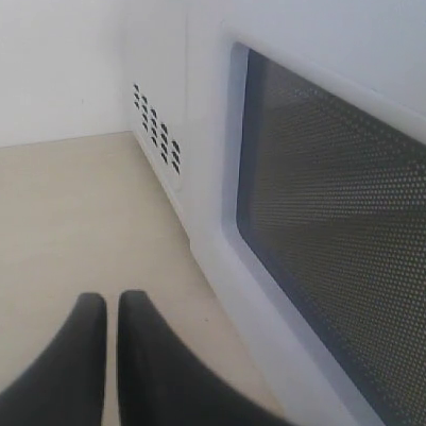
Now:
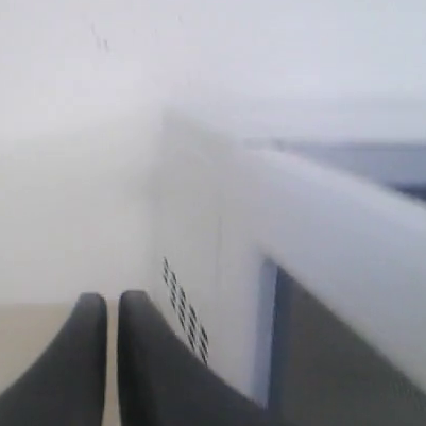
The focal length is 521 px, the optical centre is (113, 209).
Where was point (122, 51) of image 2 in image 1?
out of view
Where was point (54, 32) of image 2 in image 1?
out of view
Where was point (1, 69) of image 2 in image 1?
out of view
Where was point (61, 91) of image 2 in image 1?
out of view
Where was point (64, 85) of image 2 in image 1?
out of view
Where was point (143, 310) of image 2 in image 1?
on the gripper
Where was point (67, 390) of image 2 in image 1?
on the gripper
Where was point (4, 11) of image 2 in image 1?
out of view
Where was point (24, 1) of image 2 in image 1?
out of view
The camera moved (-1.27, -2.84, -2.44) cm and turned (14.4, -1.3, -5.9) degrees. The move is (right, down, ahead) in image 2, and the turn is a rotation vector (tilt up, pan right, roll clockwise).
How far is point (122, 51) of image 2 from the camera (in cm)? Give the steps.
In image 1: out of view, so can't triangulate
Estimated depth ≈ 47.2 cm
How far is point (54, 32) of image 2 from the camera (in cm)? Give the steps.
In image 1: out of view, so can't triangulate
Estimated depth ≈ 46.4 cm
